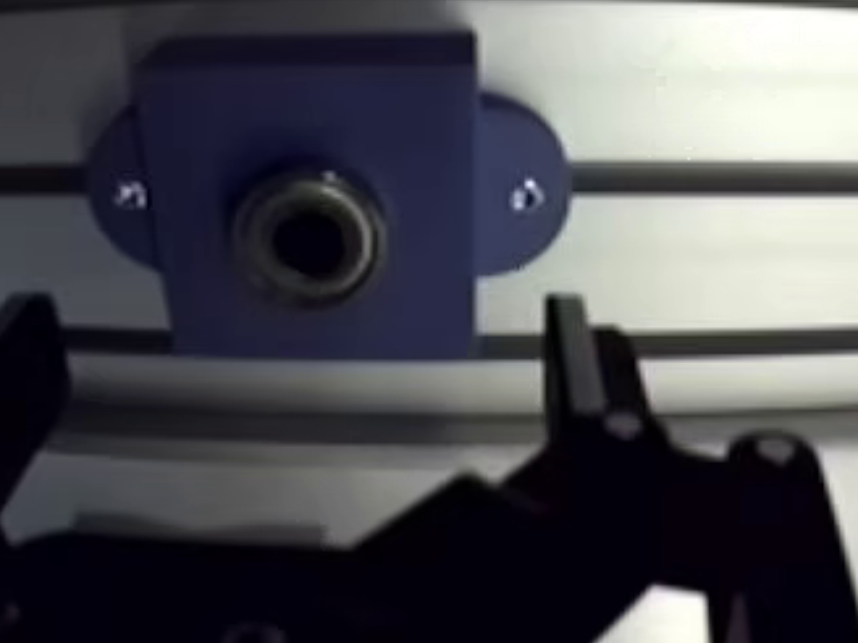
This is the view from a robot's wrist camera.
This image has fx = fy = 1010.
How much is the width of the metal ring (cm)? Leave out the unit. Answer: 3.4
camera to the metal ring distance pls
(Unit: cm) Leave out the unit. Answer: 22.2
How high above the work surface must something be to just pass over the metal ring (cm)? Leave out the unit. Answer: 3.2
